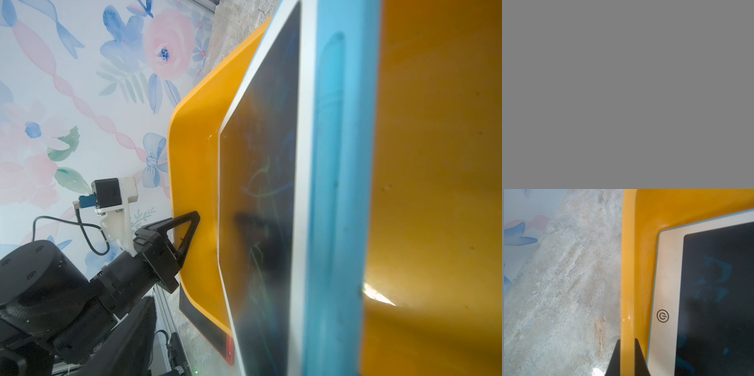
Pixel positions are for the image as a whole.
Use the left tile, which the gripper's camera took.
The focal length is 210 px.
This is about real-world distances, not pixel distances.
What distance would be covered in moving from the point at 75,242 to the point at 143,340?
0.631 m

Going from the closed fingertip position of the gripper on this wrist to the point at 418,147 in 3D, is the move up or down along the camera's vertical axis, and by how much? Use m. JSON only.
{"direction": "up", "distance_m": 0.078}

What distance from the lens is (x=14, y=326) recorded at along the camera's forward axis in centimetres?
14.0

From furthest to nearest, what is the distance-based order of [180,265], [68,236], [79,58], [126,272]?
[68,236] → [79,58] → [180,265] → [126,272]

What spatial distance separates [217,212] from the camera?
1.148 ft

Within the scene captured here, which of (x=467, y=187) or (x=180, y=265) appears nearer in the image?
(x=467, y=187)

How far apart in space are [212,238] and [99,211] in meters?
0.178

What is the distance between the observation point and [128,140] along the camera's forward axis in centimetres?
51.8

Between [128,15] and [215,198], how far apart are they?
46.6cm

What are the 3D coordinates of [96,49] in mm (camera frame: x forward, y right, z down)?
(444, -360, -301)

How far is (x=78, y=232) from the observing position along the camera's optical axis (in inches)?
20.43

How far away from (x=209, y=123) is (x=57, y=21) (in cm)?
43.6

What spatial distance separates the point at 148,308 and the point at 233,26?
0.474 meters

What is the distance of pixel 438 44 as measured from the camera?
165 millimetres

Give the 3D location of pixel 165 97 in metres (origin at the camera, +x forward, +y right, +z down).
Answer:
(0.545, -0.235, -0.231)

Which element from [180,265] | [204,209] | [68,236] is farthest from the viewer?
[68,236]

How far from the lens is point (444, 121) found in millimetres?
161

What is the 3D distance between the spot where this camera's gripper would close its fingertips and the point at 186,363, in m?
0.477

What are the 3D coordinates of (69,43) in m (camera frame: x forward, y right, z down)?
(0.418, -0.407, -0.304)

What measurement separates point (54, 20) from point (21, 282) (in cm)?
53.3

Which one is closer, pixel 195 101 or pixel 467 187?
pixel 467 187

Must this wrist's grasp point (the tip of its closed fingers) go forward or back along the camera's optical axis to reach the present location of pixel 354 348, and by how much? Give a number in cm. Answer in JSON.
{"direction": "back", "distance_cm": 3.5}

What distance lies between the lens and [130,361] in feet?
0.228

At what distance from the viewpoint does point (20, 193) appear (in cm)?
42.3

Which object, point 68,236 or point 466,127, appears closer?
point 466,127

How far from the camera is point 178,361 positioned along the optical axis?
45.5 centimetres

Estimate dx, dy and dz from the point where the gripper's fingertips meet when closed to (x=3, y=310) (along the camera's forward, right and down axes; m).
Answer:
(0.042, -0.177, 0.038)
